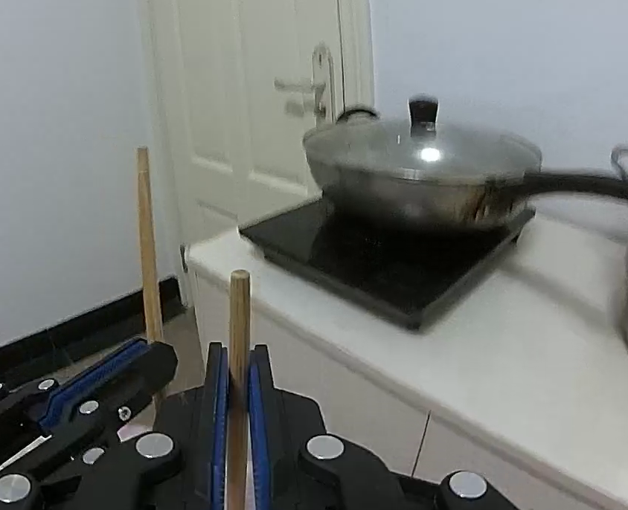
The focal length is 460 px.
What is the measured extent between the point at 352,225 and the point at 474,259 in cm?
16.6

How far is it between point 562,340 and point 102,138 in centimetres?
151.6

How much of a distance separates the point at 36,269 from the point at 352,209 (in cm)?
134.9

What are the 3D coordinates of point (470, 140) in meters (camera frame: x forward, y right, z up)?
(0.598, 0.220, 0.153)

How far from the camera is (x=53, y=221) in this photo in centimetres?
142.0

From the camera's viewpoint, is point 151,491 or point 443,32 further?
point 443,32

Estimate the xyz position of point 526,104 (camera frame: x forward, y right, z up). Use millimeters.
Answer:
(674, 358, 239)

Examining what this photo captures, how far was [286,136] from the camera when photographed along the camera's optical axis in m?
1.109

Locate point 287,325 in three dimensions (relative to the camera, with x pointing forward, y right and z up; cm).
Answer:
(49.0, -2.7, -7.6)

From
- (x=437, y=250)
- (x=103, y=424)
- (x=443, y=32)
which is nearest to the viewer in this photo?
(x=103, y=424)

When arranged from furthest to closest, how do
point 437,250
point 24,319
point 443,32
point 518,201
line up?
point 24,319 → point 443,32 → point 437,250 → point 518,201

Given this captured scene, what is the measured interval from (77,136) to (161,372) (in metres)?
1.502

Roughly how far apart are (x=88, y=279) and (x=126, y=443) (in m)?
1.712

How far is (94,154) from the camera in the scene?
145.4 centimetres

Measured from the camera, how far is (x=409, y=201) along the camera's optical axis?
479 mm

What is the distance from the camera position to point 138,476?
6.8 centimetres

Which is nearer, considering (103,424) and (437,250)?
(103,424)

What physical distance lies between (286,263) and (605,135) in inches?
20.77

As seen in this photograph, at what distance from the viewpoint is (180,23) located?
125.3 centimetres

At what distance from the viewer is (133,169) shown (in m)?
1.583

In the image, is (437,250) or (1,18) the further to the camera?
(1,18)

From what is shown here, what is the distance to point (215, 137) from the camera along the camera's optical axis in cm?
133.2

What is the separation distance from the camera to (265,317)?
0.517m
